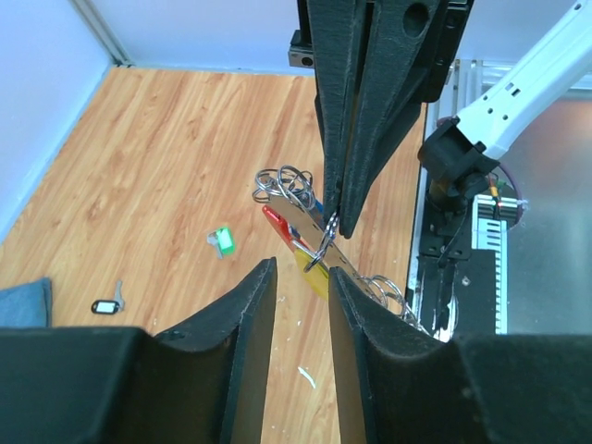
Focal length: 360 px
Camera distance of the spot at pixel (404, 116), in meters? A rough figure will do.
Roughly 0.17 meters from the viewpoint.
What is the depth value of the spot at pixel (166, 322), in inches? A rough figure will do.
Maybe 21 inches.
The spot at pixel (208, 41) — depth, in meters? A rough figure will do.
Maybe 0.78 meters.
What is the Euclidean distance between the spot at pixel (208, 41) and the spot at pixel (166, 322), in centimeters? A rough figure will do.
60 centimeters or so.
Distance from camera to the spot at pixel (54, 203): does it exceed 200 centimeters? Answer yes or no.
no
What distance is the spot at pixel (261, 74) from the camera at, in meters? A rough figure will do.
I'd estimate 0.75 meters.
